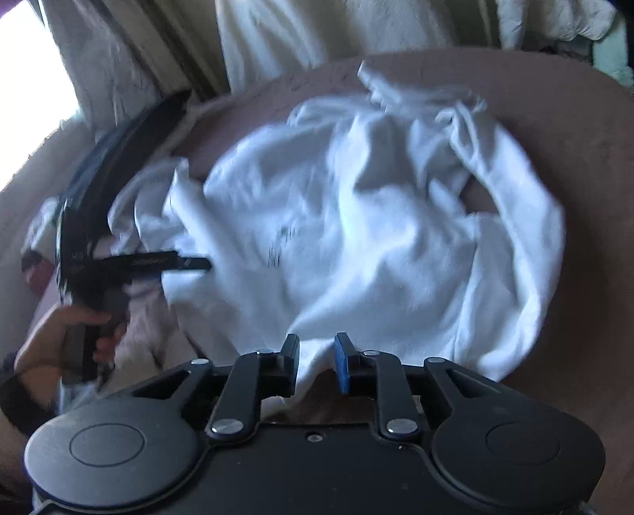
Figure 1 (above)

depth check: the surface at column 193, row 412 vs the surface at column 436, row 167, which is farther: surface at column 436, row 167
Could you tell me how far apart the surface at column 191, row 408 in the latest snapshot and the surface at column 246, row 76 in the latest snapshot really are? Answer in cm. 116.2
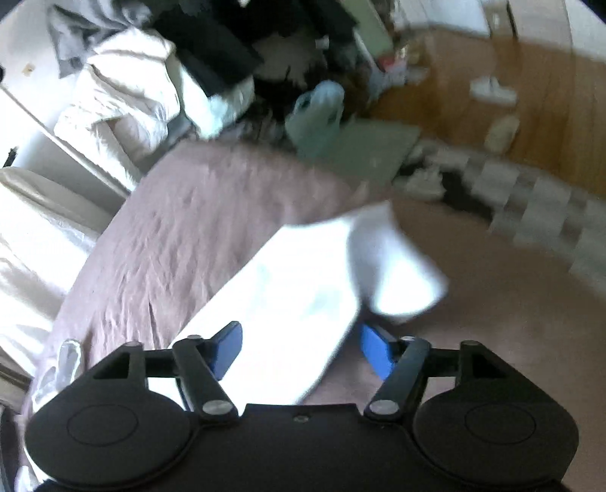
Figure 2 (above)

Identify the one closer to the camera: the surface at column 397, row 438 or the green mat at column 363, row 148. surface at column 397, row 438
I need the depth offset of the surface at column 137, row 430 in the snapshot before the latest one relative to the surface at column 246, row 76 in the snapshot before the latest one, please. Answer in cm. -86.1
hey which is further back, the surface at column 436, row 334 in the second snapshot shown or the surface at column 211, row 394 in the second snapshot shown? surface at column 436, row 334 in the second snapshot shown
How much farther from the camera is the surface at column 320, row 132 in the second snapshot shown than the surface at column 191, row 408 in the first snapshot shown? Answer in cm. 101.1
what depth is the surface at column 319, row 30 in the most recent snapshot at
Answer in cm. 99.9
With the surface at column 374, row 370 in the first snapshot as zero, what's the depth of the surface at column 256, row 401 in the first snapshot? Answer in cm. -2.5
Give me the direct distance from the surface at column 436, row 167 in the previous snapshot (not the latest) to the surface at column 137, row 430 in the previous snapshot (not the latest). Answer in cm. 31.1
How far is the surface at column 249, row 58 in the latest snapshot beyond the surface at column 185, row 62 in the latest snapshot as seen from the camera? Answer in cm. 11.6
